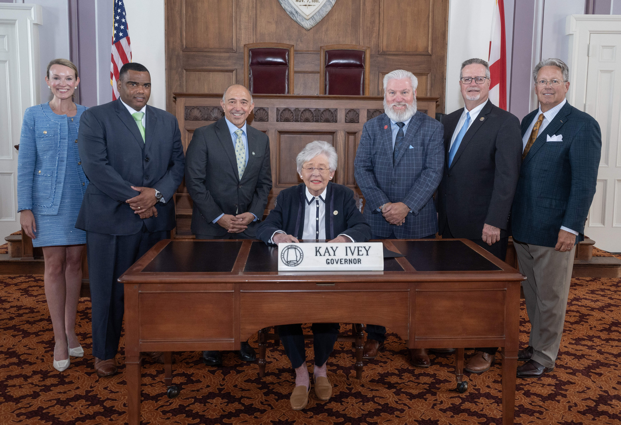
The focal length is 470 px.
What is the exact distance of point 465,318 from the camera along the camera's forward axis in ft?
5.87

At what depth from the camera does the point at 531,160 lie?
2.59m

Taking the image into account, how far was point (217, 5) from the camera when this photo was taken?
5.77m

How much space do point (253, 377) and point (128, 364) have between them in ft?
3.03

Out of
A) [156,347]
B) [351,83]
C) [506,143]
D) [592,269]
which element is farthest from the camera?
[351,83]

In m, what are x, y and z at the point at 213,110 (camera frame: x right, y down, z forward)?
(-0.85, -0.89, 4.07)

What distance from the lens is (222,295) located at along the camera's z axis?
68.5 inches

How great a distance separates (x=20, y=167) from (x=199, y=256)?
4.31ft

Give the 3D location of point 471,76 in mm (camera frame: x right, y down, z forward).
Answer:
(938, -794, 2713)

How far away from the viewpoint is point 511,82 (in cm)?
573

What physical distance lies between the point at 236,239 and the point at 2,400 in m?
1.39

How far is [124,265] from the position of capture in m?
2.54

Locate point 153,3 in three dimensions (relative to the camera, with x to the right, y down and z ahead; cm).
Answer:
(-185, -247, 550)

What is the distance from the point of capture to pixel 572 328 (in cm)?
332

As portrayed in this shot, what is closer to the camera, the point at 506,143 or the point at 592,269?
the point at 506,143

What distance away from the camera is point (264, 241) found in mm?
2268

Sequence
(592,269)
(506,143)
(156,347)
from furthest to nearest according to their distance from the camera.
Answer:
(592,269)
(506,143)
(156,347)

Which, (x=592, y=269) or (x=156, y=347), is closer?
(x=156, y=347)

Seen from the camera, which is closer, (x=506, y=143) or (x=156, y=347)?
(x=156, y=347)

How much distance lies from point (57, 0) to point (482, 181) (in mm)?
5426

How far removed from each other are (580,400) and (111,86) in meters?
5.65

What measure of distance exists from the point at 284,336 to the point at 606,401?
1620mm

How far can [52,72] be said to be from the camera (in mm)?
2559
